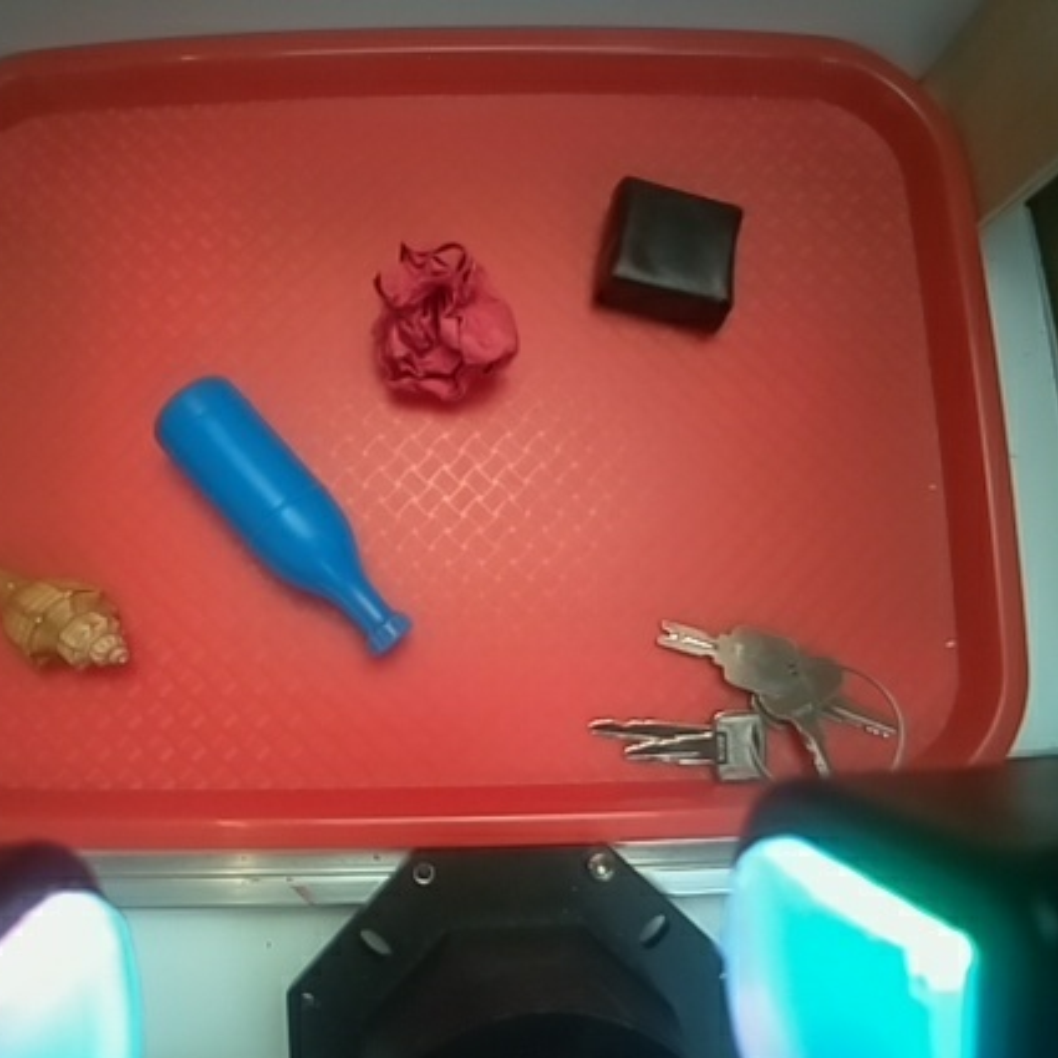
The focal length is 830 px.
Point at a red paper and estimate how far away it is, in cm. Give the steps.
Location: (444, 329)
Edge pixels: (377, 322), (514, 322)
Size in the image = 514 - 377 = 137 px
Physical size: about 4.7 cm
Depth = focal length * physical size / size in the image = 830 * 4.7 / 137 = 28.5 cm
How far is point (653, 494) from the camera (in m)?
0.295
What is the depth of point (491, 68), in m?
0.303
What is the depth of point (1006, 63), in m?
0.272
